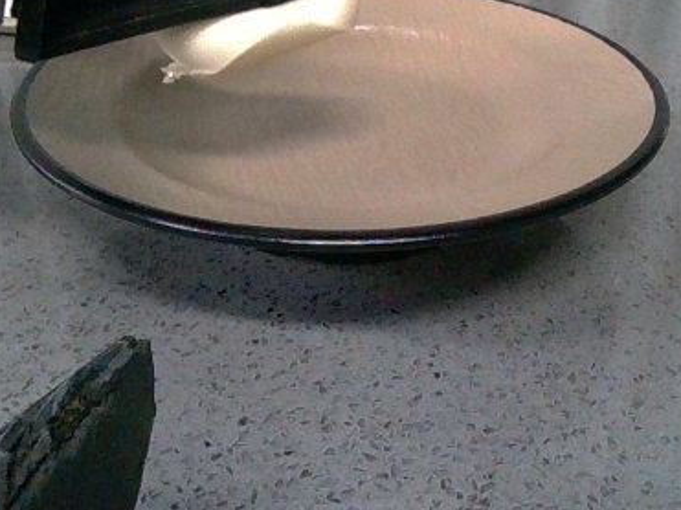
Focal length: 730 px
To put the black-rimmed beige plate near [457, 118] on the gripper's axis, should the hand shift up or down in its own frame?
down

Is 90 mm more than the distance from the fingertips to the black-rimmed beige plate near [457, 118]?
no

